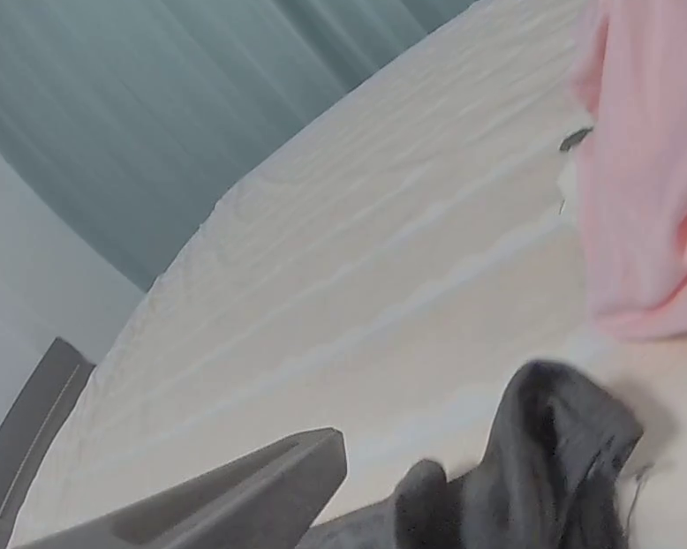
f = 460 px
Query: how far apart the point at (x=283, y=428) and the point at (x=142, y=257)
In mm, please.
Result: 2343mm
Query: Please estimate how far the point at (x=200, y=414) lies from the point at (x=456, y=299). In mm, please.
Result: 260mm
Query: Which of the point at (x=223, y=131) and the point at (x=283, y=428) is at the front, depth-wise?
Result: the point at (x=283, y=428)
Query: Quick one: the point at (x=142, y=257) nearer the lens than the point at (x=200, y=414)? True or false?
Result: false
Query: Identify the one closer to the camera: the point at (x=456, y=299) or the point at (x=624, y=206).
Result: the point at (x=624, y=206)
